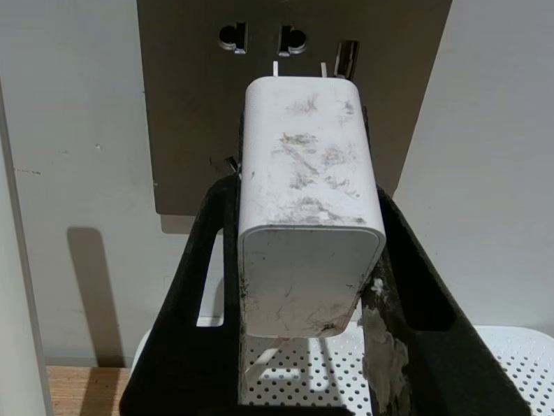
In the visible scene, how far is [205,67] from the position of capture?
0.427 ft

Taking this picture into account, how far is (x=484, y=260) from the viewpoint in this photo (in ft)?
0.639

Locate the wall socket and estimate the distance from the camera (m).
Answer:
(200, 93), 0.135 m

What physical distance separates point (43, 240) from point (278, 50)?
4.83 inches

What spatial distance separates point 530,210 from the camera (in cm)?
17.9

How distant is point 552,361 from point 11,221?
226 millimetres

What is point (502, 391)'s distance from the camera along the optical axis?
0.066m

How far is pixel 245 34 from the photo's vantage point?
0.126 meters

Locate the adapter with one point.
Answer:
(308, 212)

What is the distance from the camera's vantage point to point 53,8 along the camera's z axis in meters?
0.129

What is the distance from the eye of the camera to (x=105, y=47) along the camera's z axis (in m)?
0.136

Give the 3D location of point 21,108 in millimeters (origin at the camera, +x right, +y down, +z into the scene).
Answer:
(-85, -33, 146)

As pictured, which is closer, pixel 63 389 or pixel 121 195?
pixel 121 195

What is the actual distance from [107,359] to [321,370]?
0.358 ft

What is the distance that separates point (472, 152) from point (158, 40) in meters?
0.113

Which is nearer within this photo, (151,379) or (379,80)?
(151,379)

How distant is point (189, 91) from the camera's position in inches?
5.29

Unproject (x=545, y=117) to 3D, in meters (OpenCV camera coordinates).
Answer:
(0.091, -0.031, 0.156)

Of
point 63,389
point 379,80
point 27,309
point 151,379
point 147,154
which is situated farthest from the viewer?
point 63,389
